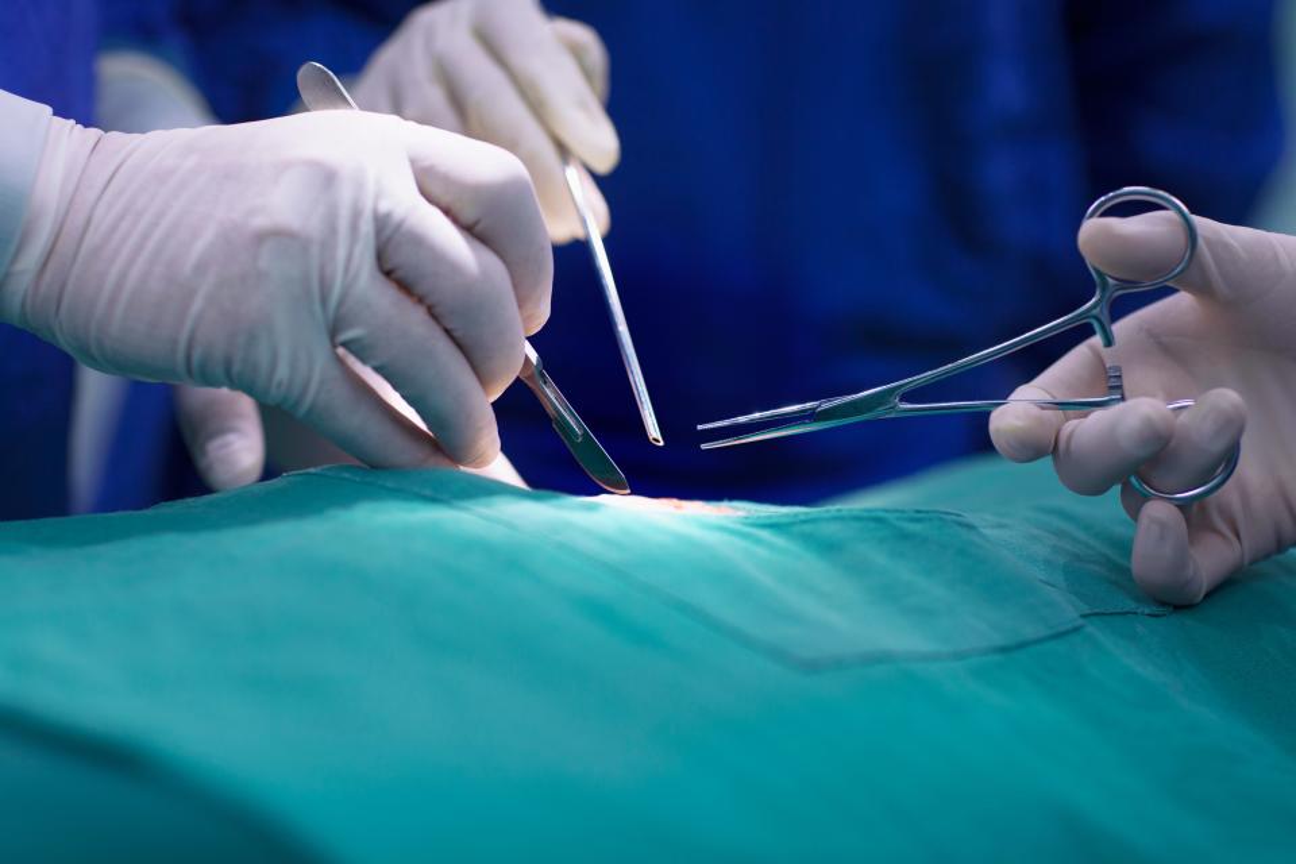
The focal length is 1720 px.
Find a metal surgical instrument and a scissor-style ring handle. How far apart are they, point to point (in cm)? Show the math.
Metal surgical instrument: at (1087, 312), depth ≈ 48.0 cm
Scissor-style ring handle: at (1198, 490), depth ≈ 46.8 cm
Gap in the image plane ≈ 5.6 cm
Depth gap = 48.0 - 46.8 = 1.2 cm
Distance = sqrt(gap in the image plane^2 + depth gap^2) = sqrt(5.6^2 + 1.2^2) = 5.7 cm
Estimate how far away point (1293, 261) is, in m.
0.494
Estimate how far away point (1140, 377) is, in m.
0.524
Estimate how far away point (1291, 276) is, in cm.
49.4
